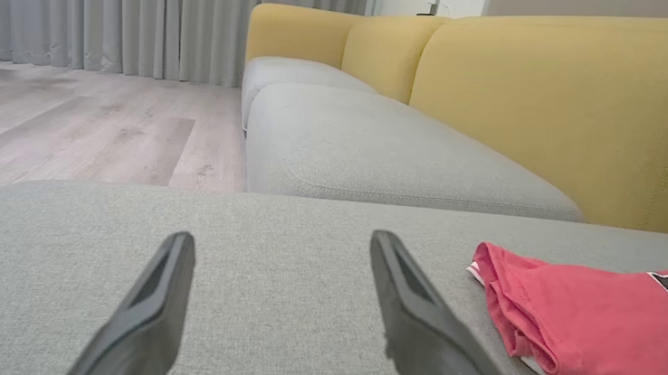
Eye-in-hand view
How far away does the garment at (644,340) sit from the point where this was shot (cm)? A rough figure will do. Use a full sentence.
The garment at (644,340) appears at a camera distance of 27 centimeters.
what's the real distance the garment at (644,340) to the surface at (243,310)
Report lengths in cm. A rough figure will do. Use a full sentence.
The Euclidean distance from the garment at (644,340) to the surface at (243,310) measures 24 centimeters.
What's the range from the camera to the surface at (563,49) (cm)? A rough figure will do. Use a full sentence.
The z-distance from the camera to the surface at (563,49) is 100 centimeters.
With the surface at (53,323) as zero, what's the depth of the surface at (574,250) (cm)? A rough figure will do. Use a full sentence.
The offset in depth of the surface at (574,250) relative to the surface at (53,323) is 23 centimeters.
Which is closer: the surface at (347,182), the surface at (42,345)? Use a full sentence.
Comparing the surface at (347,182) with the surface at (42,345), the nearer to the camera is the surface at (42,345).
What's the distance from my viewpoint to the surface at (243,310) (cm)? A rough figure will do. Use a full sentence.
In camera coordinates, the surface at (243,310) has a depth of 28 centimeters.
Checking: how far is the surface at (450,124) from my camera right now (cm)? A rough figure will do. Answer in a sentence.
The distance between the camera and the surface at (450,124) comes out to 142 centimeters.
